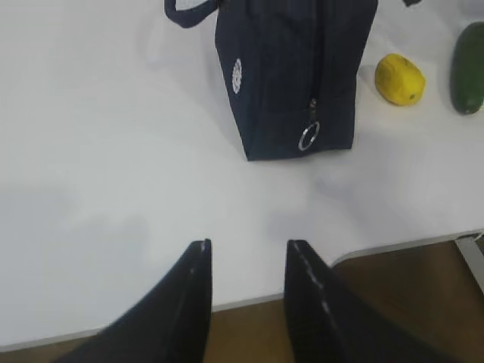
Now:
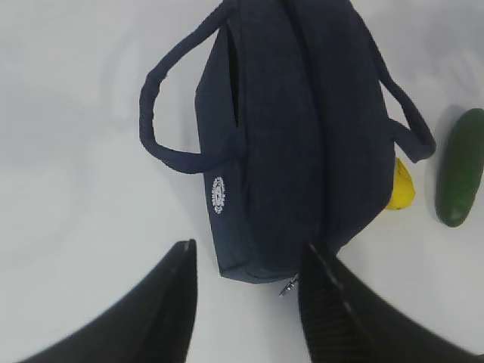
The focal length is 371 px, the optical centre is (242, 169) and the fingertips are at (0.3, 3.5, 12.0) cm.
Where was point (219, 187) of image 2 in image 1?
[238, 69]
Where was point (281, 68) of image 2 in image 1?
out of view
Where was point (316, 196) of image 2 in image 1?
out of view
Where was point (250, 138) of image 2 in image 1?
out of view
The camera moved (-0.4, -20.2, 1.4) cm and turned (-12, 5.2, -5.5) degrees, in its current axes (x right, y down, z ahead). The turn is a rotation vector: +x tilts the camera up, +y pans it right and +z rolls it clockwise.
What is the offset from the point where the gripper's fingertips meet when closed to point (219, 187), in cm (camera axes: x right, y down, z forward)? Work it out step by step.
Match in image 1: (238, 69)
Lens distortion: small
Corrected for the turn = (238, 69) rotated by (12, -5.2, 5.5) degrees = (217, -23)
Shift in y = -23 - 187 = -210 px
Pixels from centre = -23 - 169 = -192 px
Depth = (focal length * move down - pixels from centre * move ahead) / shift = (371 * (-20.2) - (-192) * 1.4) / (-210) = (-7494.2 - (-268.8)) / (-210) = -7225.4 / (-210) = 34.4 cm
Right of the camera = (x - centre x) * depth / focal length = (219 - 242) * 34.4 / 371 = -2.1 cm
Down from the camera = (y - centre y) * depth / focal length = (187 - 169) * 34.4 / 371 = 1.7 cm
Offset = (right, down, depth) - fingertips = (-2.1, 1.7, 34.4) - (0.3, 3.5, 12.0) = (-2.4, -1.8, 22.4) cm
Between the fingers? no
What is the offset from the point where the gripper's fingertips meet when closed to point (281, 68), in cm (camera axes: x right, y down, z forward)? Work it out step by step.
Match in image 1: out of view, so can't triangulate
Depth by eye ≈ 24.2 cm
Right of the camera = (x - centre x) * depth / focal length = (281 - 242) * 24.2 / 371 = 2.5 cm
Down from the camera = (y - centre y) * depth / focal length = (68 - 169) * 24.2 / 371 = -6.6 cm
Offset = (right, down, depth) - fingertips = (2.5, -6.6, 24.2) - (0.3, 3.5, 12.0) = (2.2, -10.1, 12.2) cm
Between the fingers? no
